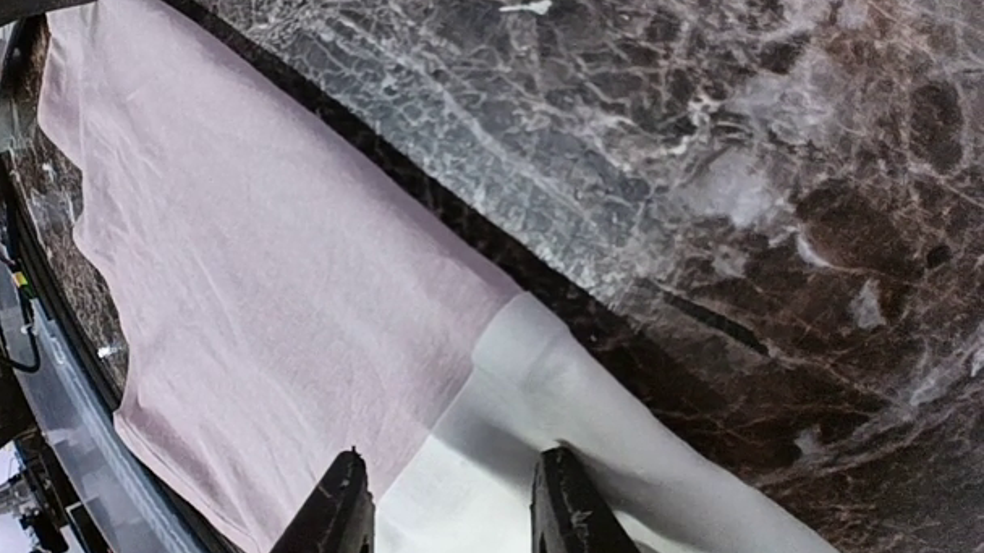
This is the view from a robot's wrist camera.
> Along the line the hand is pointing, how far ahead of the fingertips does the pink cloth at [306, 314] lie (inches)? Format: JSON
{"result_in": 1.5}
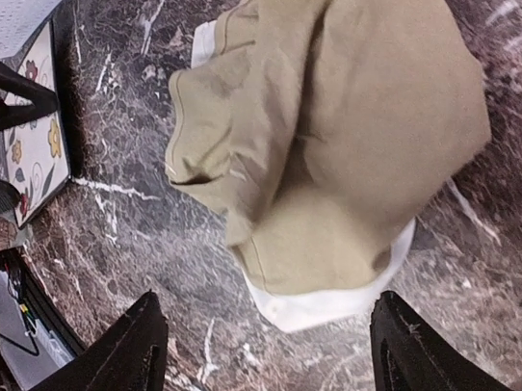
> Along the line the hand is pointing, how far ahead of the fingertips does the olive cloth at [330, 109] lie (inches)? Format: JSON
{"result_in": 2.7}
